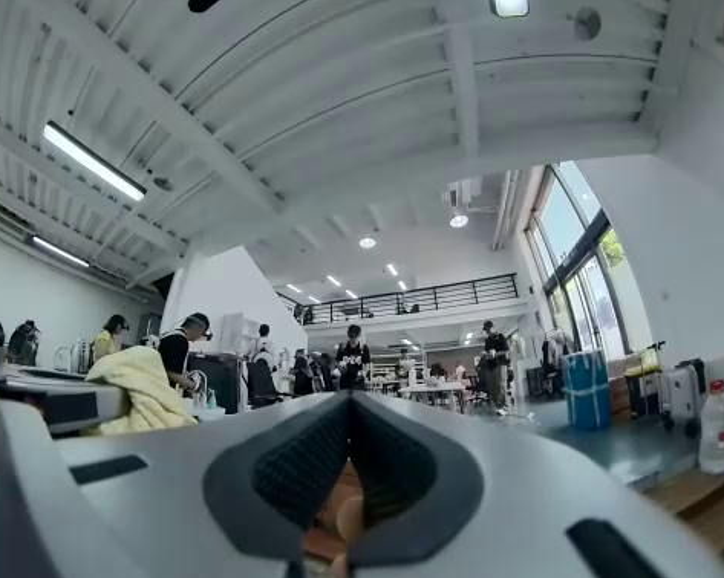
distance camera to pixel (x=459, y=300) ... 6.76 m
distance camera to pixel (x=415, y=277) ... 7.25 m
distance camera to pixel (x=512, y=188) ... 4.88 m
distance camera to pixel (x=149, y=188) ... 1.94 m
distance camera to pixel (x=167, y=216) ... 2.44 m
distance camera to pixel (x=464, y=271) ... 6.92 m
